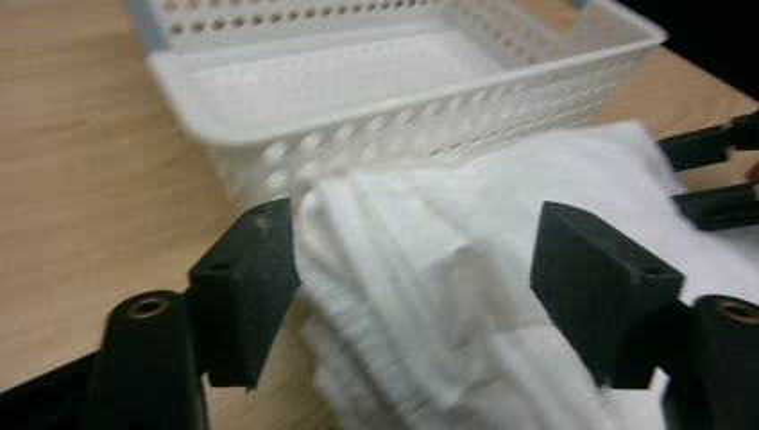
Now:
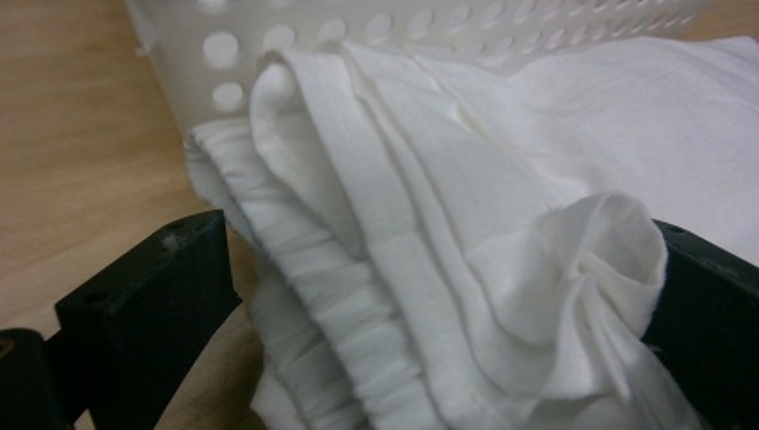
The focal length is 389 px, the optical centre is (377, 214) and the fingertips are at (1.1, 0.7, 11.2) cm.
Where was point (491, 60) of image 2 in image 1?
[447, 158]
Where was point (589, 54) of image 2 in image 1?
[512, 150]
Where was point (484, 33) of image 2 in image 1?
[440, 140]
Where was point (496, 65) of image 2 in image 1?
[450, 161]
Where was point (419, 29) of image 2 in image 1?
[397, 146]
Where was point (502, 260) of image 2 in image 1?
[442, 290]
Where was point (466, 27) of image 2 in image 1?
[427, 140]
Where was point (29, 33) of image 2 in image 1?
[130, 153]
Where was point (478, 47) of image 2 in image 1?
[438, 146]
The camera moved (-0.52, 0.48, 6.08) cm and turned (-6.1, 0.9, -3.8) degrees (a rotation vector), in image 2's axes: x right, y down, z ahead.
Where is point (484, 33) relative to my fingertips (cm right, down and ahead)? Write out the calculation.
In image 1: (440, 140)
Lens distortion: small
Corrected for the turn = (440, 140) rotated by (6.1, -0.9, 3.8) degrees = (442, 101)
Shift in y = 101 − 33 = 68 px
Pixels from centre = 101 − 214 = -113 px
Depth = (focal length × move down − pixels from centre × move ahead) / shift = (389 × 0.48 − (-113) × 6.08) / 68 = (186.72 − (-687.04)) / 68 = 873.76 / 68 = 12.8 cm
Right of the camera = (x − centre x) × depth / focal length = (484 − 377) × 12.8 / 389 = 3.5 cm
Down from the camera = (y − centre y) × depth / focal length = (33 − 214) × 12.8 / 389 = -6.0 cm
From the fingertips = (right, down, depth) − fingertips = (3.5, -6.0, 12.8) − (1.1, 0.7, 11.2) = (2.4, -6.7, 1.6) cm
Between the fingers? no
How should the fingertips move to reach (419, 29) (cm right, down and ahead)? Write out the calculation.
In image 1: (397, 146)
Lens distortion: small
Corrected for the turn = (397, 146) rotated by (6.1, -0.9, 3.8) degrees = (397, 104)
Shift in y = 104 − 29 = 75 px
Pixels from centre = 104 − 214 = -110 px
Depth = (focal length × move down − pixels from centre × move ahead) / shift = (389 × 0.48 − (-110) × 6.08) / 75 = (186.72 − (-668.8)) / 75 = 855.52 / 75 = 11.4 cm
Right of the camera = (x − centre x) × depth / focal length = (419 − 377) × 11.4 / 389 = 1.2 cm
Down from the camera = (y − centre y) × depth / focal length = (29 − 214) × 11.4 / 389 = -5.4 cm
From the fingertips = (right, down, depth) − fingertips = (1.2, -5.4, 11.4) − (1.1, 0.7, 11.2) = (0.1, -6.1, 0.2) cm
Between the fingers? no
